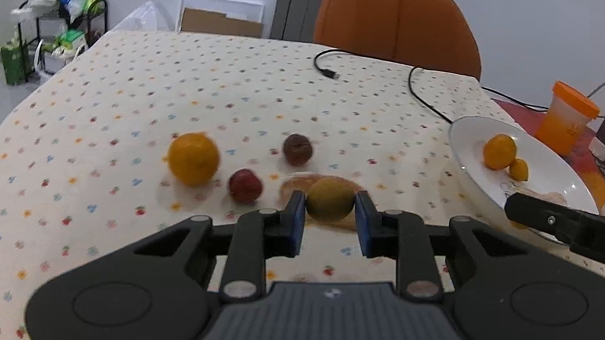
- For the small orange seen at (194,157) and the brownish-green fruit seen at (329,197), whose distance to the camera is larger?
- the small orange
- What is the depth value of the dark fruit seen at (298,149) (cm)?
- 25.2 cm
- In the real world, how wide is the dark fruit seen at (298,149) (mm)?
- 24 mm
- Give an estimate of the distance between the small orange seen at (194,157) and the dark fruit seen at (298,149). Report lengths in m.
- 0.087 m
